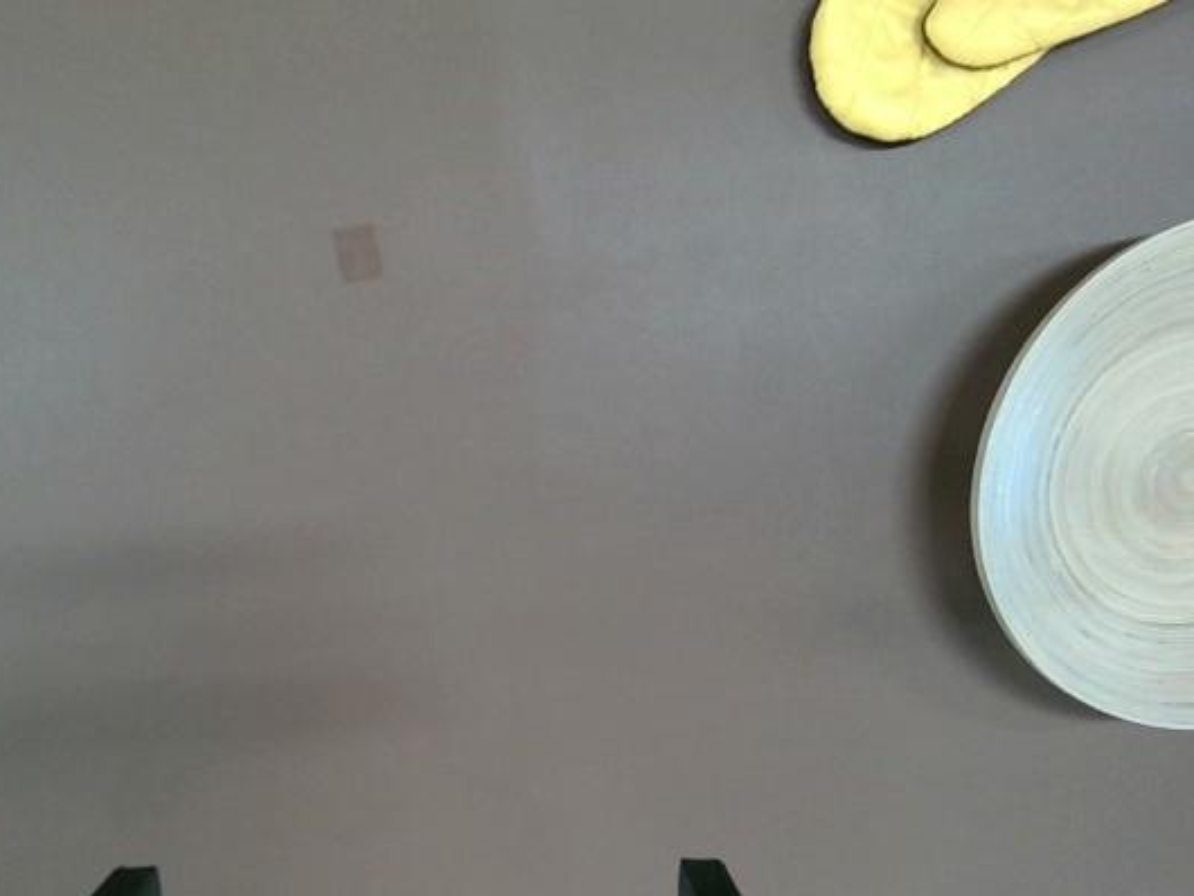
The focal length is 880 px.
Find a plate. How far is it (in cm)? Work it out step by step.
Pixel: (1086, 449)
Edge pixels: (1082, 284), (1082, 699)
Size in pixels = 699 − 284 = 415 px
Physical size ≈ 23.9 cm
Depth = focal length × physical size ÷ size in pixels = 880 × 23.9 ÷ 415 = 50.7 cm
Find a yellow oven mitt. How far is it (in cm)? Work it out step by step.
Pixel: (881, 79)
Edge pixels: (814, 70), (1023, 70)
Size in pixels = 1023 − 814 = 209 px
Physical size ≈ 11.5 cm
Depth = focal length × physical size ÷ size in pixels = 880 × 11.5 ÷ 209 = 48.4 cm
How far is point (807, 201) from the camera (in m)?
0.494
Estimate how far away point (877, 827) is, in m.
0.567
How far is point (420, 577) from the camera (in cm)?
52.6
